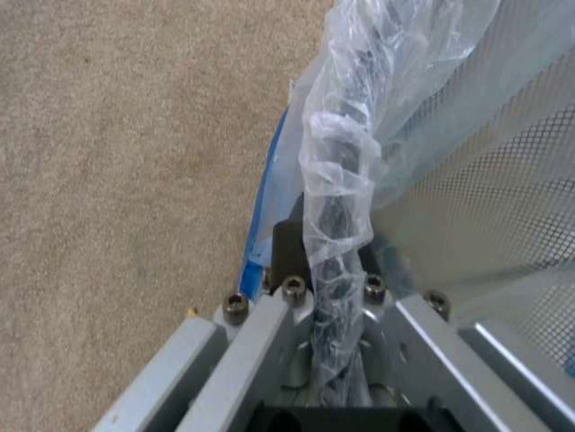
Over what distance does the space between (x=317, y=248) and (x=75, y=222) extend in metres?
0.286

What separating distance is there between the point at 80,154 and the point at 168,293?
14.1 cm

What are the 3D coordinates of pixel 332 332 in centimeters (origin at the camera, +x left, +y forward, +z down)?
(-1.5, 10.3, 3.0)

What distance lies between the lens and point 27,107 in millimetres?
288

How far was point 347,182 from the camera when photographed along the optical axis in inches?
4.07

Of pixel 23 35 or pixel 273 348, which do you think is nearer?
pixel 273 348

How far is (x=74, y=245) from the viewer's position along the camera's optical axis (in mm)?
281

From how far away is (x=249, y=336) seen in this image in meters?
0.079

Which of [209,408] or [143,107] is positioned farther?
[143,107]

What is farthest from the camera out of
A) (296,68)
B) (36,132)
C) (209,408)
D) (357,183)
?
(296,68)

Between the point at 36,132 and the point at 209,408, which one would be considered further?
the point at 36,132

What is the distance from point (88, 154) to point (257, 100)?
0.630 feet

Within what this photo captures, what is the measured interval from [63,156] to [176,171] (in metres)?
0.109

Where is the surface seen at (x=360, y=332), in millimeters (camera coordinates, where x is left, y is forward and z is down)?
(-25, 101, 29)

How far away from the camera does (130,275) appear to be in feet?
0.959

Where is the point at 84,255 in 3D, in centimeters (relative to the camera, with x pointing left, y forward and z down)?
(20.2, 28.3, 2.6)

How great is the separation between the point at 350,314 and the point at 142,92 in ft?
1.046

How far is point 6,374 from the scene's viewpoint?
0.825ft

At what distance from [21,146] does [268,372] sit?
1.110ft

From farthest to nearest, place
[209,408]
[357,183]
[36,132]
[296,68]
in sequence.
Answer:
[296,68]
[36,132]
[357,183]
[209,408]

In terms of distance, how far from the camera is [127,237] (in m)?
0.297

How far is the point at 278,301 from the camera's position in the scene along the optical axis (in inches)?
3.58

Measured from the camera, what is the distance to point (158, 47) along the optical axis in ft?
1.106
